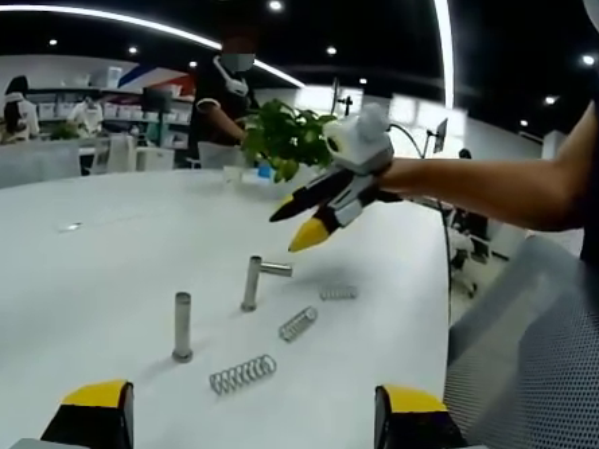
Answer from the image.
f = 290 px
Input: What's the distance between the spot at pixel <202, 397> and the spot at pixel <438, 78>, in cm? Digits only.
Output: 518.7
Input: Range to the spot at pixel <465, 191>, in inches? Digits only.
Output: 13.0
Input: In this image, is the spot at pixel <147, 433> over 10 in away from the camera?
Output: no
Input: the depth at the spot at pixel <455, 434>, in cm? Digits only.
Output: 6.2
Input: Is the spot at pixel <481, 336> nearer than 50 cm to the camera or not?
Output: yes
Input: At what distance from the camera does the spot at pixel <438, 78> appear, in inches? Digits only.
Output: 154.8
